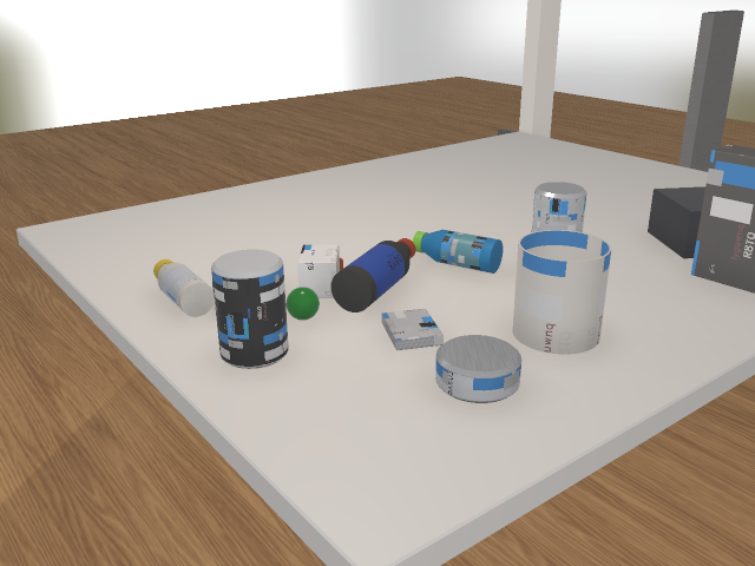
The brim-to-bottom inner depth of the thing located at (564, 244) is 0.10 m.
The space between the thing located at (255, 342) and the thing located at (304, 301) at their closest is 0.04 m.
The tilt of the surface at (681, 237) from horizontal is 89 deg.
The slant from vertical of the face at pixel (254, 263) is 90 deg.
